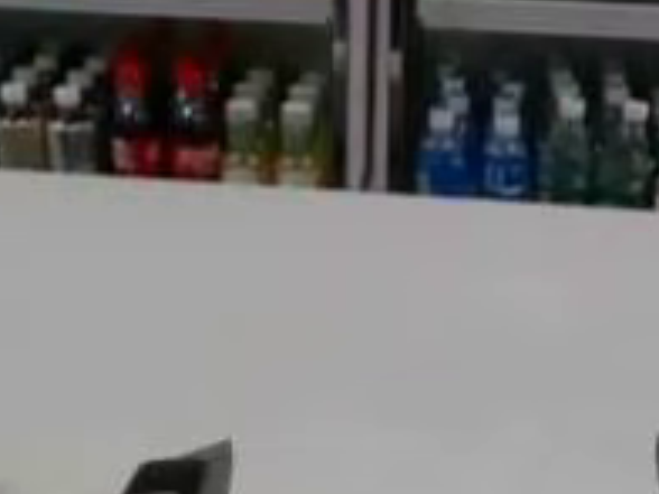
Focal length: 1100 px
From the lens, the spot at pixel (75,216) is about 0.553m away.
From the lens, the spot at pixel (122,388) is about 0.415m away.
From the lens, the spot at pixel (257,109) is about 1.412m away.
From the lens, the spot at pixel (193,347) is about 0.444m away.
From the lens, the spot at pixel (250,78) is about 1.499m away.
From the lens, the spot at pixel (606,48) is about 1.534m away.
